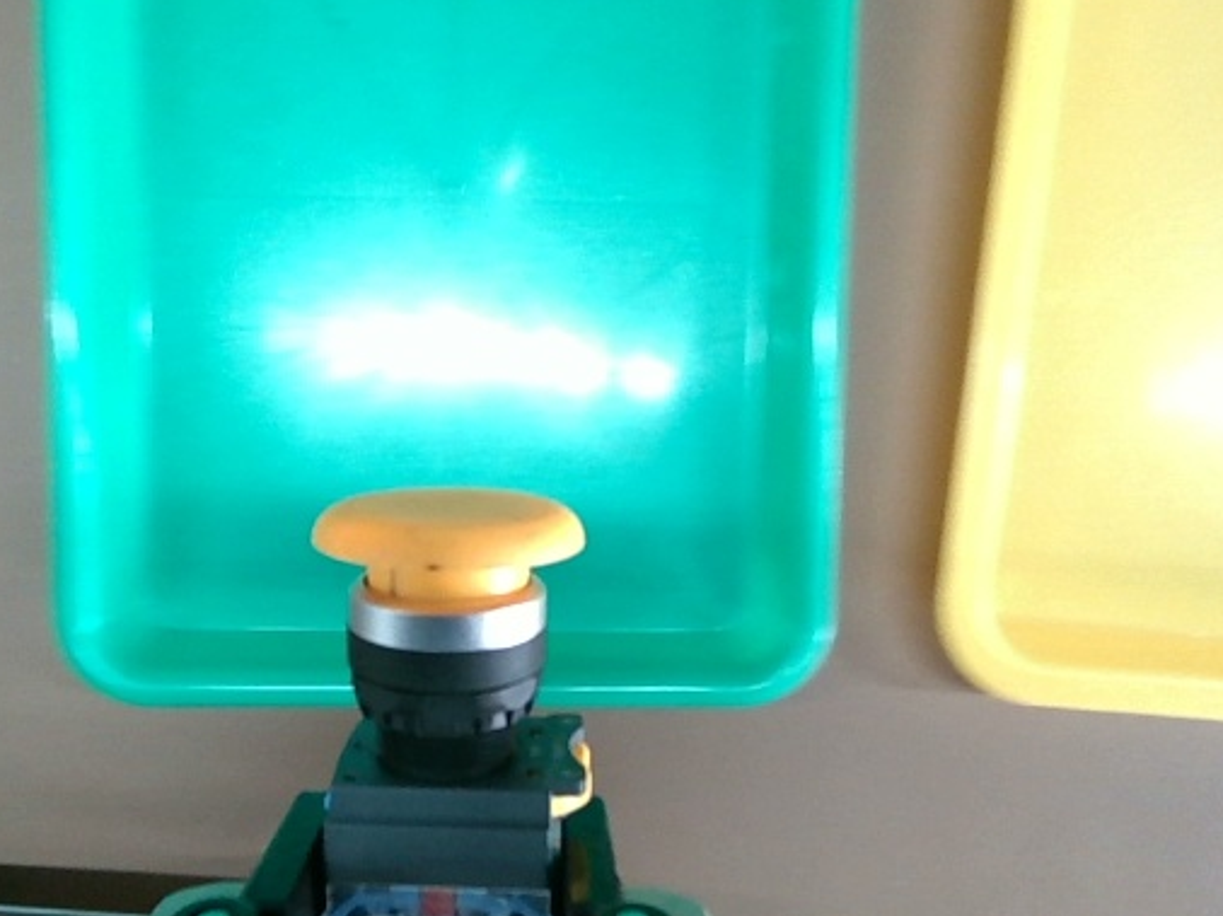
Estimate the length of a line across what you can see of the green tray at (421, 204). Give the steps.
Physical span ≈ 25.2 cm
Edges: (49, 316), (842, 316)
Apparent span = 842 - 49 = 793 px
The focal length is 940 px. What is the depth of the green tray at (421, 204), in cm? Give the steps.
Depth = focal length · physical span / apparent span = 940 · 25.2 / 793 = 29.9 cm
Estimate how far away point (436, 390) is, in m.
0.320
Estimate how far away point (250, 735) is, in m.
0.328
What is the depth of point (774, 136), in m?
0.316
